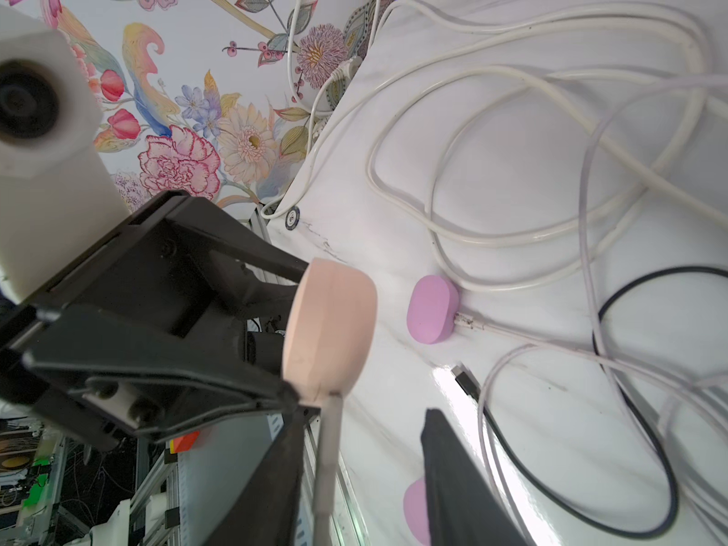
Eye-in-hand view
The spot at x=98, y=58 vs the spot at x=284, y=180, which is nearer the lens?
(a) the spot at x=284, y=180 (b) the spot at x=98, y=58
b
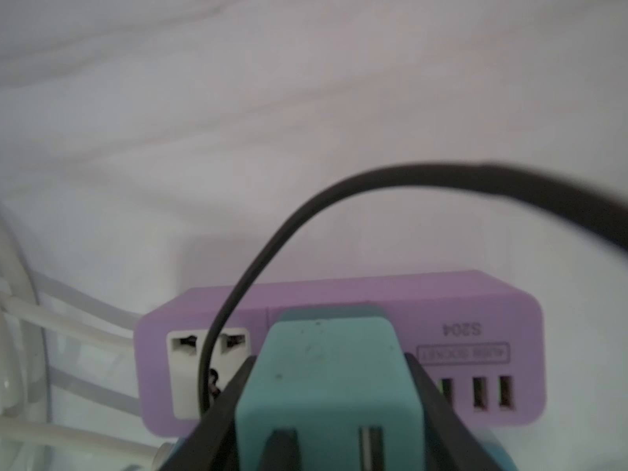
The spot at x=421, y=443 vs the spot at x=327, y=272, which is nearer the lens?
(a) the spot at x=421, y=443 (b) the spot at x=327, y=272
a
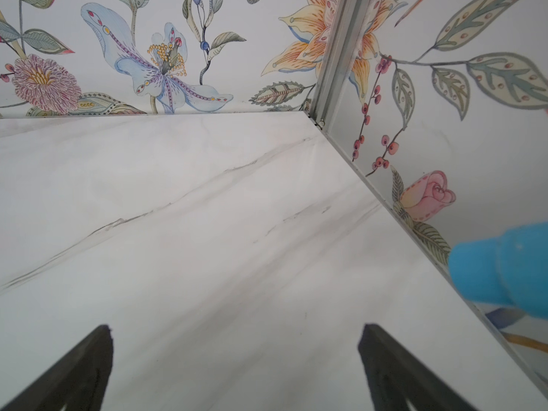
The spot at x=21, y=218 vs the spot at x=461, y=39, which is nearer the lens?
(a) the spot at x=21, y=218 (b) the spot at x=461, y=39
a
